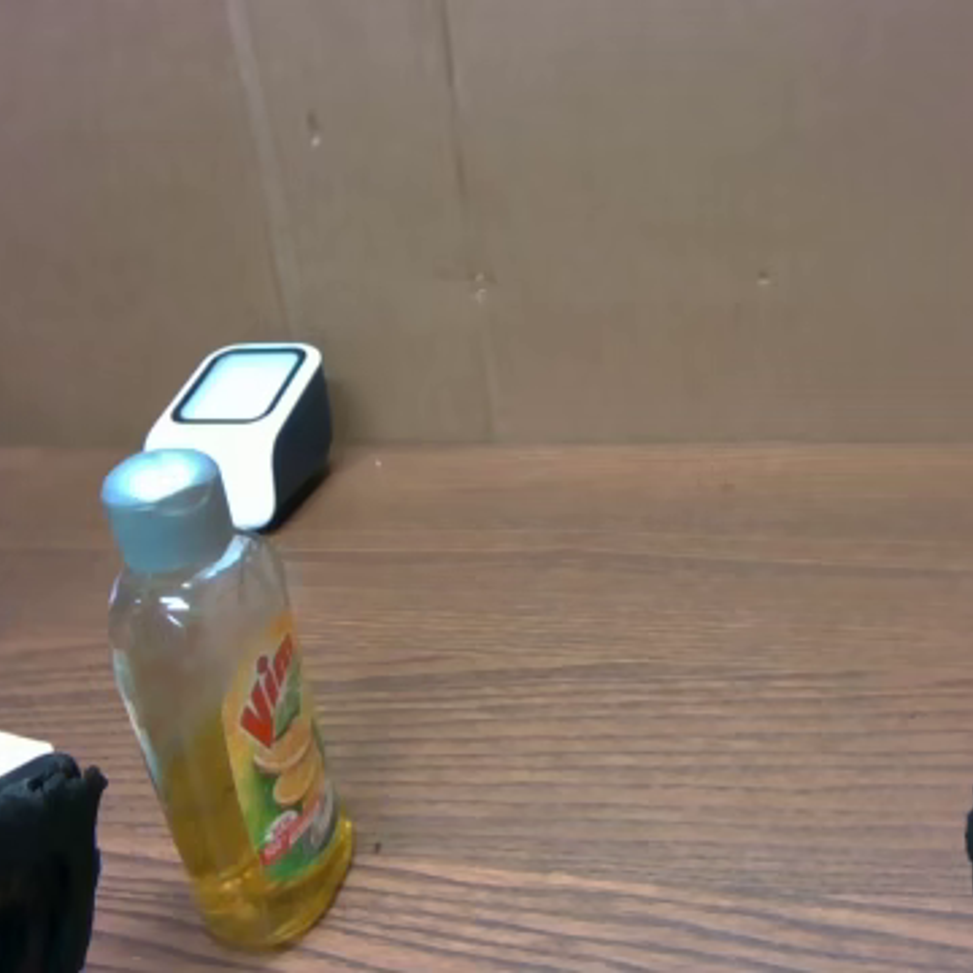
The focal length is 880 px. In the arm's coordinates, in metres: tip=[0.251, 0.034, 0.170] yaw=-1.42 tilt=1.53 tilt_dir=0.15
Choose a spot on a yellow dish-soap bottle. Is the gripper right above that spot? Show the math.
Yellow dish-soap bottle: pixel (204, 644)
Where the gripper would land: below the image
Gap right in the image ~ -0.105 m
Gap up in the image ~ 0.130 m
Image right, in the arm's axes = (cos(yaw), sin(yaw)) = (cos(-1.42), sin(-1.42)) = (0.150, -0.989)
Image up, in the arm's axes = (-sin(yaw), cos(yaw)) = (0.989, 0.150)
Move = gap right * image right + gap up * image up = -0.105 * (0.150, -0.989) + 0.130 * (0.989, 0.150) = (0.113, 0.123) m
New position = tip + move = (0.251, 0.034) + (0.113, 0.123) = (0.364, 0.157) m
Length of the move = sqrt(0.113**2 + 0.123**2) = 0.167 m
Lined up (within 0.02 m)? 0.167 >= 0.02, so no
